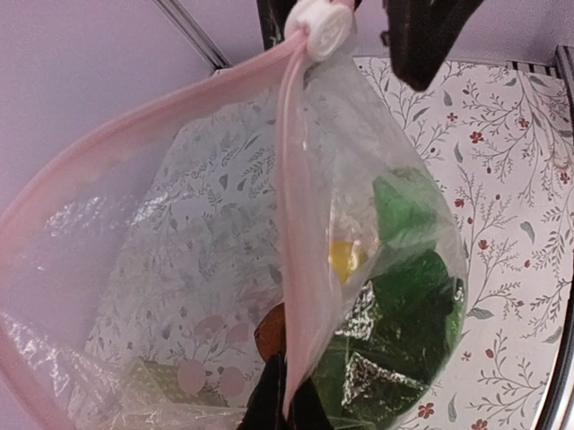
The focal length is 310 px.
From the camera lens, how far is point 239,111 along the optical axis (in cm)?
55.6

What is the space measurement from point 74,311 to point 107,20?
1.913 feet

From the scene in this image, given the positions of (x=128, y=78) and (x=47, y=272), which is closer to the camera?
(x=47, y=272)

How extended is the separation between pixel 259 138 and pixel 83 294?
0.466m

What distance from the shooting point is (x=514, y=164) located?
29.9cm

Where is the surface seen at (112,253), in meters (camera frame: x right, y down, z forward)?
(-0.346, 0.085, 0.548)

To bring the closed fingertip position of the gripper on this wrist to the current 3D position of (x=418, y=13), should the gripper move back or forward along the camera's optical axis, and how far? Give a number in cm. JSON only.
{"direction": "back", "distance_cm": 4.2}

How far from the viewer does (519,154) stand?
0.982ft

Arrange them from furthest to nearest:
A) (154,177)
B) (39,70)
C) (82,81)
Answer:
1. (154,177)
2. (82,81)
3. (39,70)

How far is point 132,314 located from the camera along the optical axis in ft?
1.556

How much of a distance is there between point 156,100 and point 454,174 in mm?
571

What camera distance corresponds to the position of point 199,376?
373 millimetres

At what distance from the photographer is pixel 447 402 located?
239 millimetres

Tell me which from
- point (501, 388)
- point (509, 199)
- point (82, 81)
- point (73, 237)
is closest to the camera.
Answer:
point (501, 388)

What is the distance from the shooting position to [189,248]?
0.472m

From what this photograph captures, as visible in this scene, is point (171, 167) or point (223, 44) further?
point (223, 44)

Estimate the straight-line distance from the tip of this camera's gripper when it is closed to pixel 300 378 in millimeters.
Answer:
20

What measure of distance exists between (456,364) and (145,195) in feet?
1.969

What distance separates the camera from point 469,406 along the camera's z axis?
0.226 metres

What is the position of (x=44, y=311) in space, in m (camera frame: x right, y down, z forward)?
(-0.471, 0.197, 0.451)

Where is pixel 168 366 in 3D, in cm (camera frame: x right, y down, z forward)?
(-17.8, 23.8, 40.4)

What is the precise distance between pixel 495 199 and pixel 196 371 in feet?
1.464

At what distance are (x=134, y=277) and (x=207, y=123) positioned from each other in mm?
331

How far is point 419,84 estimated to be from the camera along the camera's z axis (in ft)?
0.198

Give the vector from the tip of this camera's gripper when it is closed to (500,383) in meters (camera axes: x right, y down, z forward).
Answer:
(0.219, 0.123, 0.128)

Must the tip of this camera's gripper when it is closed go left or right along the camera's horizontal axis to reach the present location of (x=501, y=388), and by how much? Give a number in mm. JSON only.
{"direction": "right", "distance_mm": 219}

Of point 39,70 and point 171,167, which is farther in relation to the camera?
point 171,167
